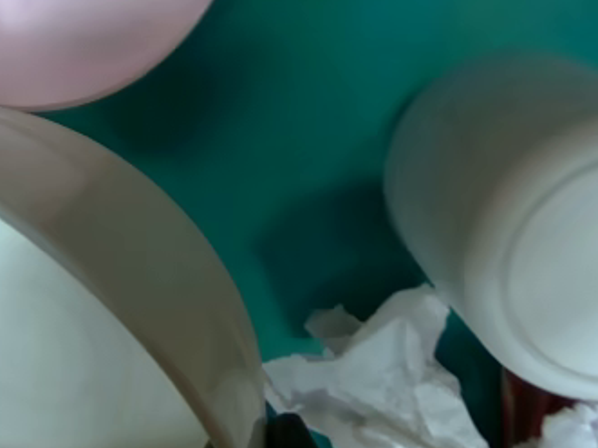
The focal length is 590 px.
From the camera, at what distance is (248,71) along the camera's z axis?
0.186 metres

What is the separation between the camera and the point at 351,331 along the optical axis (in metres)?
0.188

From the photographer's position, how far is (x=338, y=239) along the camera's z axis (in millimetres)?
200

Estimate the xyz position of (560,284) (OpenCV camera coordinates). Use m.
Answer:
(0.048, 0.011, 0.111)

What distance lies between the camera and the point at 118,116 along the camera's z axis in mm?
192

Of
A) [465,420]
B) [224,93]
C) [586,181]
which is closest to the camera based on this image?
[586,181]

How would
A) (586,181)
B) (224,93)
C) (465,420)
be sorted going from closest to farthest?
(586,181) → (465,420) → (224,93)

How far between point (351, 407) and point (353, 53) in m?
0.110

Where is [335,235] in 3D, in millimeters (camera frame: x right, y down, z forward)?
(12, 4, 200)

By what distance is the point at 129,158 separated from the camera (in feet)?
0.643

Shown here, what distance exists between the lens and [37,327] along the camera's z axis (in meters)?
0.115

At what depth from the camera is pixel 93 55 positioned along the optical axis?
177mm

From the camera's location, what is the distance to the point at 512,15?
176 millimetres

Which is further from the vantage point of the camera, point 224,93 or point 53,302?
point 224,93

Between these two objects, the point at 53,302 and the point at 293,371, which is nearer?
the point at 53,302

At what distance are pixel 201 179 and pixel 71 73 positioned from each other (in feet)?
0.175

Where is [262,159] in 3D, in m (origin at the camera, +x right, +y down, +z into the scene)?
(-0.012, -0.021, 0.194)

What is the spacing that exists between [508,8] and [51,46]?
0.139 m

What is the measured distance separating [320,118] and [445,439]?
4.10 inches

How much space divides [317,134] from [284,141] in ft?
0.035

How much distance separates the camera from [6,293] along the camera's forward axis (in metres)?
0.112

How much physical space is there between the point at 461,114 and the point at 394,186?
3.7cm

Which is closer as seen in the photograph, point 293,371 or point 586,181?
point 586,181
